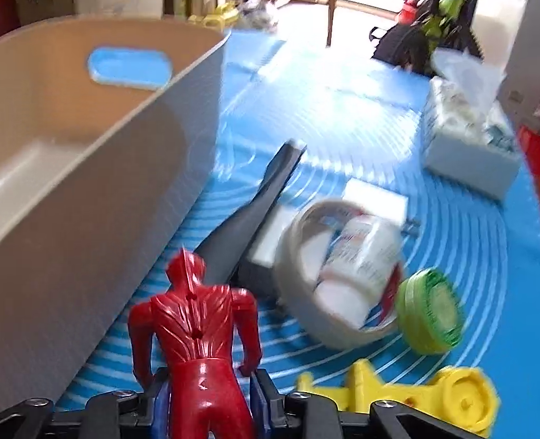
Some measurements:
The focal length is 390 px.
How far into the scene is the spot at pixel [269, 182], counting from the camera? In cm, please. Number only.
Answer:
25.7
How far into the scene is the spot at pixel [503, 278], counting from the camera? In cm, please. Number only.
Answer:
28.1
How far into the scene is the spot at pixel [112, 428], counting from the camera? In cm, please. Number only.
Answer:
6.9
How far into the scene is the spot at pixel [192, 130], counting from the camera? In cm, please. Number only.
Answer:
22.8
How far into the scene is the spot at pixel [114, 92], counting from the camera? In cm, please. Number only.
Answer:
31.9
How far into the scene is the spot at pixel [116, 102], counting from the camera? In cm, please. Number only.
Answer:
32.3
